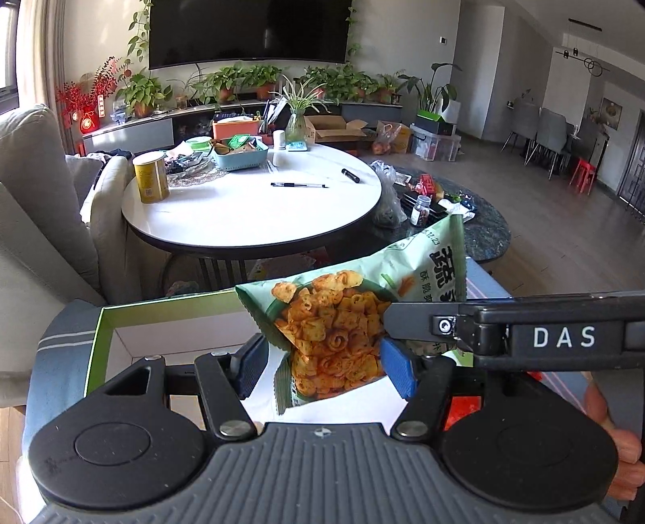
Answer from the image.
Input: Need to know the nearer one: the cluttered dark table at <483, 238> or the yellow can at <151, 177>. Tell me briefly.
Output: Closer: the yellow can
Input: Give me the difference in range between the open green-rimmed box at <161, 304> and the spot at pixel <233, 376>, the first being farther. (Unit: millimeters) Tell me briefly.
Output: Roughly 113mm.
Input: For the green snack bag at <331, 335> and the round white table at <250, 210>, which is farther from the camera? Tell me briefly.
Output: The more distant is the round white table.
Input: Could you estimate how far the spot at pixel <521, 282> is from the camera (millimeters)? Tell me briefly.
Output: It's about 1325mm away.
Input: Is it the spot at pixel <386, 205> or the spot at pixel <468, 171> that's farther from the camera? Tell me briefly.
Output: The spot at pixel <468, 171> is more distant.
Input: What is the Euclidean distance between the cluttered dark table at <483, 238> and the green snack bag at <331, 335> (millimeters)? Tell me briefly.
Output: I'd say 866mm.
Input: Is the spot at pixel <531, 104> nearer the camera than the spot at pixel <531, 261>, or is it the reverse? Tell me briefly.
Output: The nearer one is the spot at pixel <531, 261>.
